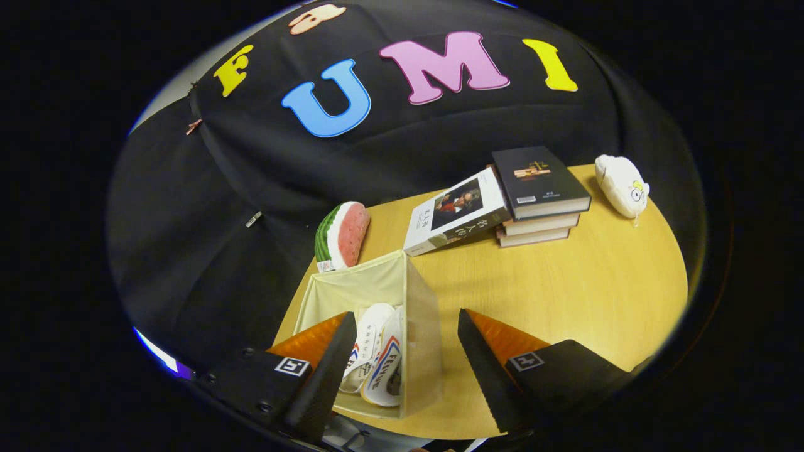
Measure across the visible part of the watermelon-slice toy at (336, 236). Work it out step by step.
Actual size ≈ 15.0 cm
Edges: (316, 230), (362, 244)
Size in pixels = √((362 - 316)² + (244 - 230)²) = 48 px
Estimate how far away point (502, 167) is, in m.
0.47
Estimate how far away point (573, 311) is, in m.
0.26
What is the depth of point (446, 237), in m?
0.46
